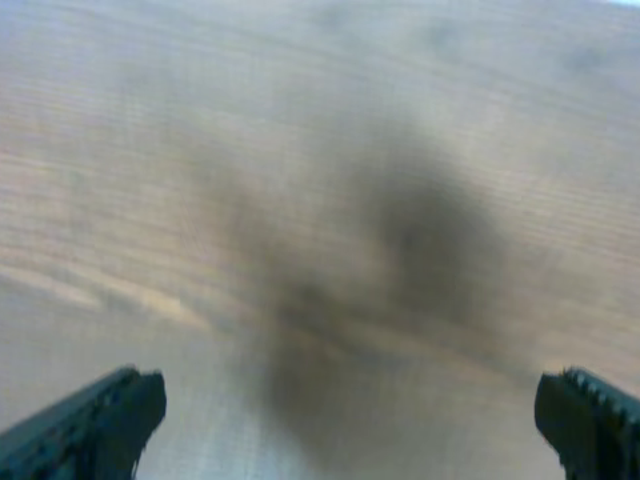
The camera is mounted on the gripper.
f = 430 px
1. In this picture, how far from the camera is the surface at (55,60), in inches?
12.7 inches
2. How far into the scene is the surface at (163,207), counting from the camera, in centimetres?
26.6 centimetres
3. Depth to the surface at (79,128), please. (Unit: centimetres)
29.5 centimetres
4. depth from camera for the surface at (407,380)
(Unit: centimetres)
21.9 centimetres
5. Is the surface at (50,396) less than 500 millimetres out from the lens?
yep
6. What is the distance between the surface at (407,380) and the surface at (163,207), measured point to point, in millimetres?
172 millimetres
